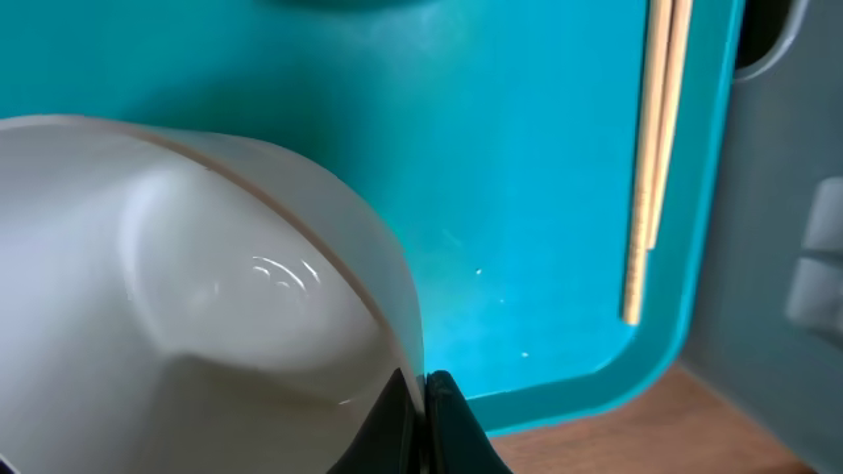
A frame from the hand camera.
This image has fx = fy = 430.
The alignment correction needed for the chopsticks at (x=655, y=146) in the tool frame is 0.102 m right and 0.026 m up.
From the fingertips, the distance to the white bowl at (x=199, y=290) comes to 0.091 m.
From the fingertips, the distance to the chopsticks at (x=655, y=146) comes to 0.155 m.
